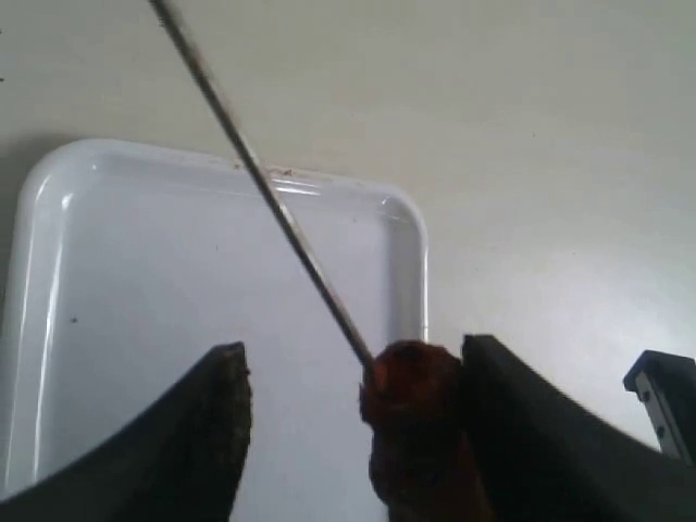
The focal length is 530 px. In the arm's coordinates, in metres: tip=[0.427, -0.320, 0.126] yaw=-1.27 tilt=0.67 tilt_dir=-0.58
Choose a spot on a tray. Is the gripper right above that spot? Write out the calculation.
Tray: at (153, 258)
Going straight down, the gripper lands at: (353, 379)
Offset right in the image: about -0.013 m
Offset up in the image: about 0.028 m
Image right, in the arm's axes = (cos(yaw), sin(yaw)) = (cos(-1.27), sin(-1.27)) = (0.296, -0.955)
Image up, in the arm's axes = (-sin(yaw), cos(yaw)) = (0.955, 0.296)
Move = offset right * image right + offset up * image up = -0.013 * (0.296, -0.955) + 0.028 * (0.955, 0.296) = (0.023, 0.021) m
Target = tip + move = (0.427, -0.320) + (0.023, 0.021) = (0.450, -0.299) m
Length of the move = sqrt(0.023^2 + 0.021^2) = 0.031 m
Lined up (within 0.02 m)? 0.031 >= 0.02, so no
